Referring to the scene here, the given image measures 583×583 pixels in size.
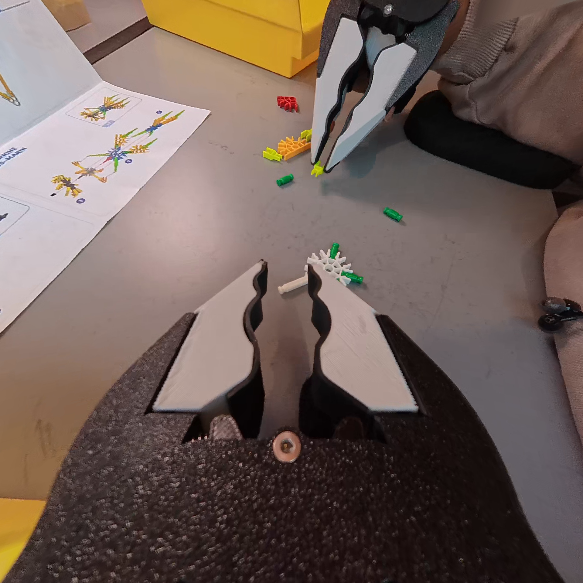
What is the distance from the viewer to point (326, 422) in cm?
14.8

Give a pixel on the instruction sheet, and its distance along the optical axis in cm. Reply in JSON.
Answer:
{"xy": [94, 164], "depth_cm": 23.8}

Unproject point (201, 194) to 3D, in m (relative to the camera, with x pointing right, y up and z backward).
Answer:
(-0.085, 0.091, -0.230)

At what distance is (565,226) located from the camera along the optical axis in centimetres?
21.3

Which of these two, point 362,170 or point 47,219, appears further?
point 362,170

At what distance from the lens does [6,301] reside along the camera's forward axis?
6.65 inches

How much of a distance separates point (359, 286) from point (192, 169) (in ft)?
0.657

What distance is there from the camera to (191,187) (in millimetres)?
233

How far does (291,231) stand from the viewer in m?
0.217

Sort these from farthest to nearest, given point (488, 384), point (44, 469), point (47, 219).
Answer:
point (47, 219), point (488, 384), point (44, 469)

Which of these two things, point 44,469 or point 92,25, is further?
point 92,25

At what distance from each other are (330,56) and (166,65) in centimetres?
27.3

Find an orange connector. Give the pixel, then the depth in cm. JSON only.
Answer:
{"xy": [293, 147], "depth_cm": 26.7}

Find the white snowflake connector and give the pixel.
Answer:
[331,268]

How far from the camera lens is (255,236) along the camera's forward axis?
211 mm

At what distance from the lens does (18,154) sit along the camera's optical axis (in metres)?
0.234

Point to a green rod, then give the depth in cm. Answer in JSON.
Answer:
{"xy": [284, 180], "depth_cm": 24.0}

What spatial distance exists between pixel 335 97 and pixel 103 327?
0.253 meters

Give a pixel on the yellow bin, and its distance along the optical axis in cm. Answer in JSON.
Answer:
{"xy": [252, 34], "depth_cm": 32.3}

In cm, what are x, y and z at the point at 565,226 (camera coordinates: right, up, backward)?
(24.1, 5.7, -21.5)

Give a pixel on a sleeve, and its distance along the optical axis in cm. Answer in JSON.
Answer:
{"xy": [520, 79], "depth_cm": 23.8}

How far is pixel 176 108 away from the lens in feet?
0.957

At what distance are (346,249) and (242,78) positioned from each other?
30.7cm
